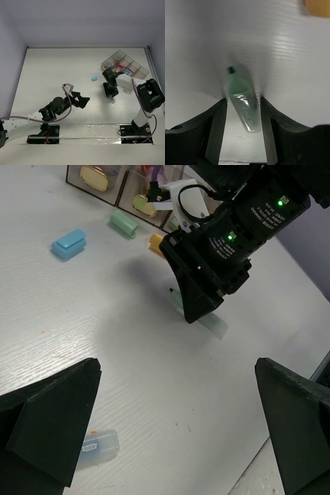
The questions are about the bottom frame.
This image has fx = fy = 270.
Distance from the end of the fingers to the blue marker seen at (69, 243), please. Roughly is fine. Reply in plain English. roughly 26 centimetres
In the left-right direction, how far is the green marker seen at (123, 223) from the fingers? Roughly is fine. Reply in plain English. Maybe 9 centimetres to the left.
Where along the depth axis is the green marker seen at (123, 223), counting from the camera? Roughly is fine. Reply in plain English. 39 centimetres from the camera.
